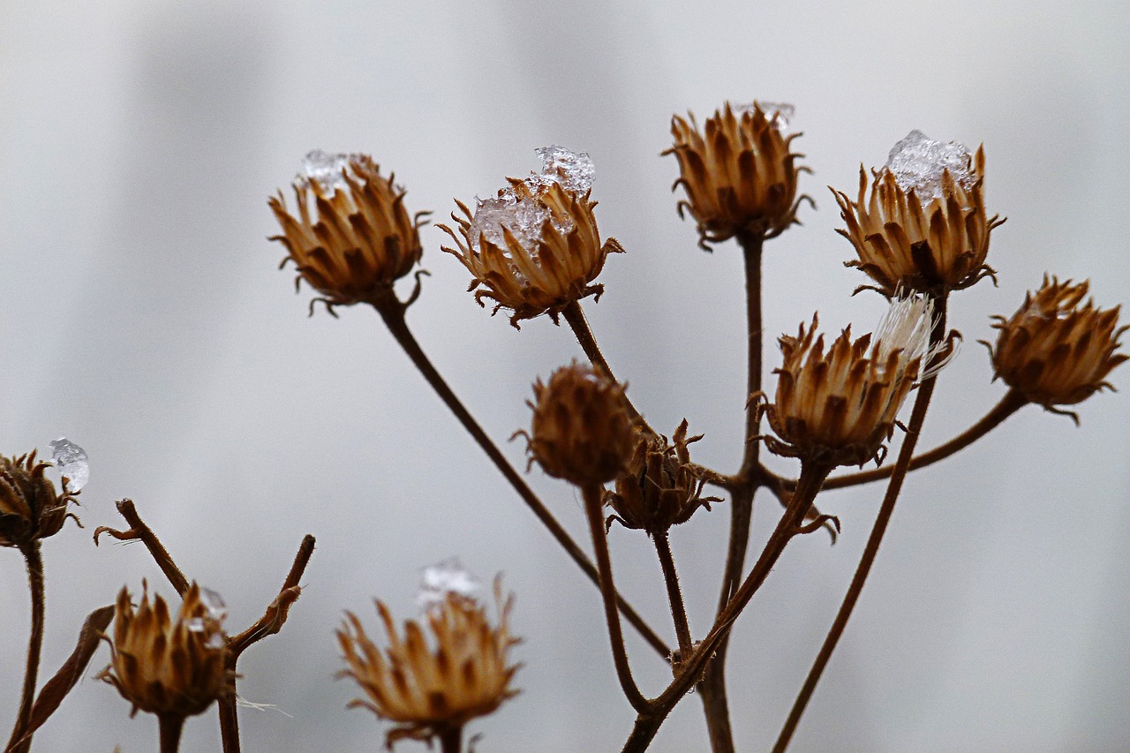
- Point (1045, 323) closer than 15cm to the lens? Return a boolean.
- True
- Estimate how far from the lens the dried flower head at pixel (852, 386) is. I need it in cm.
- 10.2cm
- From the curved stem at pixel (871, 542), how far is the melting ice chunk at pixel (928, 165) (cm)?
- 2.5cm
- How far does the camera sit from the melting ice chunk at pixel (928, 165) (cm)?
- 11.5cm
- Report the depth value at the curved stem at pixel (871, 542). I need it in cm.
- 11.2cm
